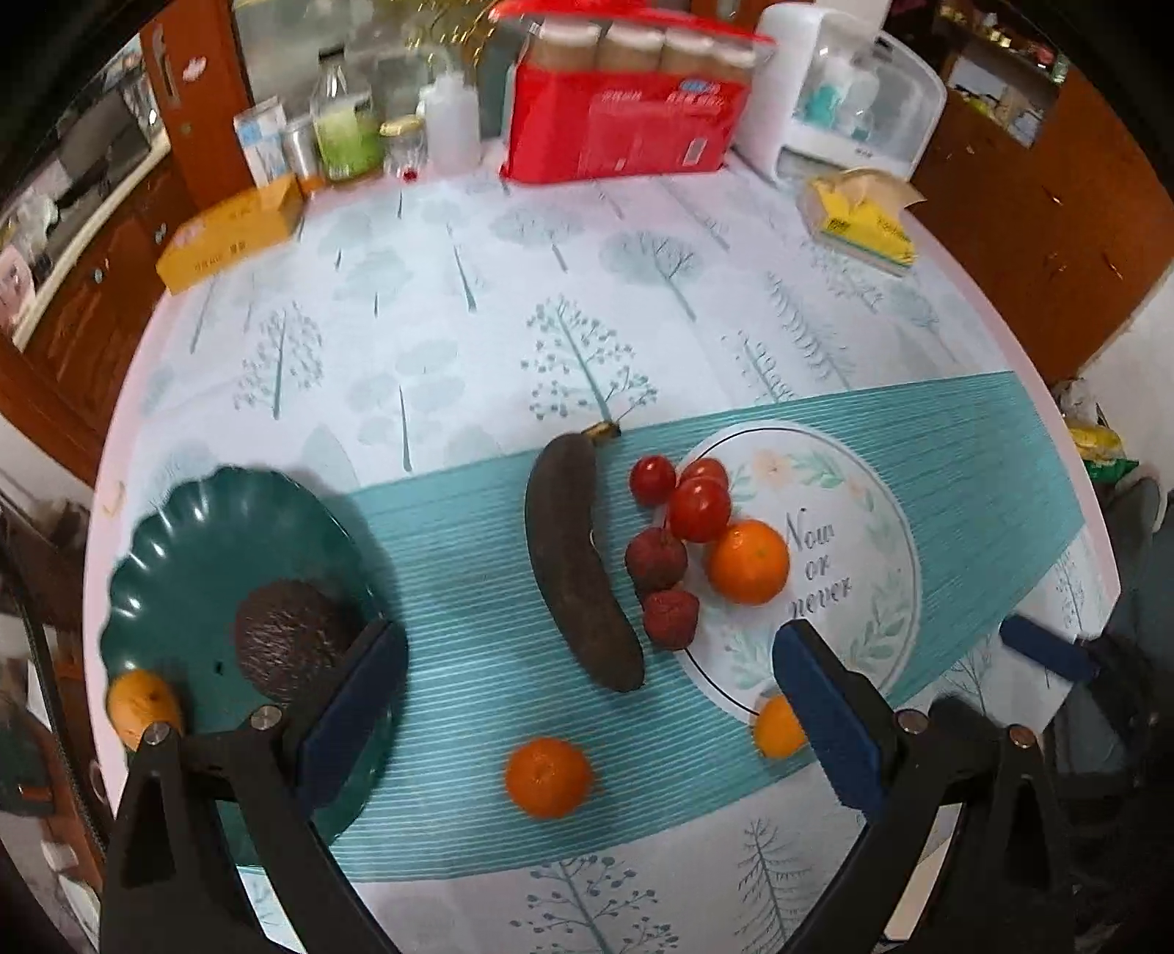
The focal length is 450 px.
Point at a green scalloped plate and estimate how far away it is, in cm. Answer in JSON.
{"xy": [219, 514], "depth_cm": 21.6}
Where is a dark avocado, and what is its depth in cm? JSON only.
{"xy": [290, 643], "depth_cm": 15.9}
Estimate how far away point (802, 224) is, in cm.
42.0
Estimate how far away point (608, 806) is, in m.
0.190
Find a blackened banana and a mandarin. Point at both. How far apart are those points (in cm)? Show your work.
Blackened banana: pixel (577, 565), depth ≈ 20.9 cm
Mandarin: pixel (547, 778), depth ≈ 16.7 cm
Difference in the image plane ≈ 9.0 cm
Depth difference = 20.9 - 16.7 = 4.2 cm
Total distance = √(difference in the image plane² + depth difference²) = √(9.0² + 4.2²) = 9.9 cm
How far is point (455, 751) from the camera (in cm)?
19.5
